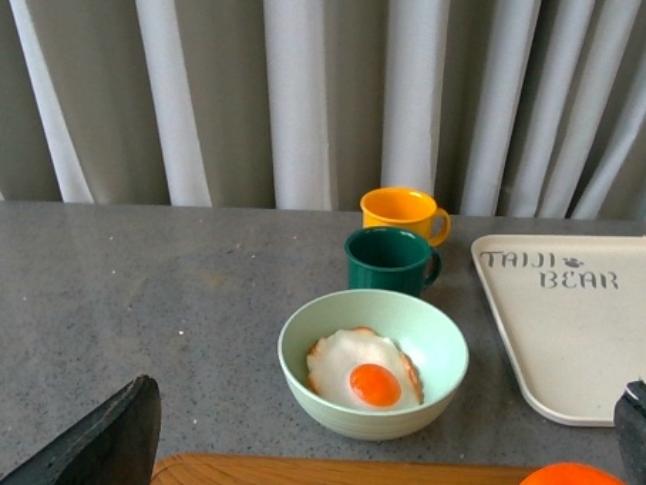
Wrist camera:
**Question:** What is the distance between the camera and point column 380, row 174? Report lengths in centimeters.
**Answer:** 71.8

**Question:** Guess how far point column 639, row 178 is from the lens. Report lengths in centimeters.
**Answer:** 67.7

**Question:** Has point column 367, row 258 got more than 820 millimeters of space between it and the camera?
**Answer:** No

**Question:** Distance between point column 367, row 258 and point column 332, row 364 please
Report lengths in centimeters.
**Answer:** 13.5

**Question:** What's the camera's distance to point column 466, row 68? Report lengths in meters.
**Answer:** 0.627

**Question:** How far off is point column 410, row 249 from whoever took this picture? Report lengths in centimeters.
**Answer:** 50.8

